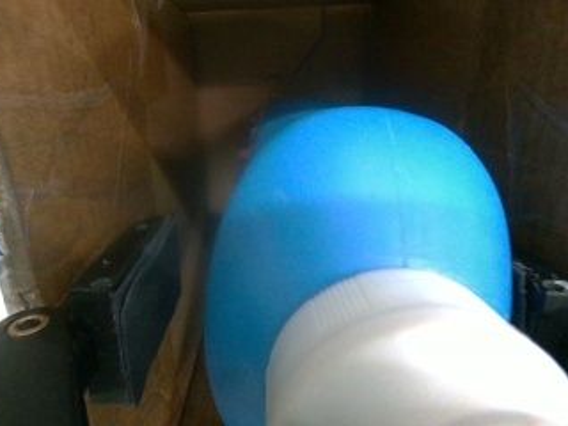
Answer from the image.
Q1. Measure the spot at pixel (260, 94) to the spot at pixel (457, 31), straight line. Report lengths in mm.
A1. 114

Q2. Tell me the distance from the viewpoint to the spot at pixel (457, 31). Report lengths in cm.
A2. 11.2

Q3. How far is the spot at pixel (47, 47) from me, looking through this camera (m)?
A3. 0.067

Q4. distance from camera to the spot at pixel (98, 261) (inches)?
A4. 2.8

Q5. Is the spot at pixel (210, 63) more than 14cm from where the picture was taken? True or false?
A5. True

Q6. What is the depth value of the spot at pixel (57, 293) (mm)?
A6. 60

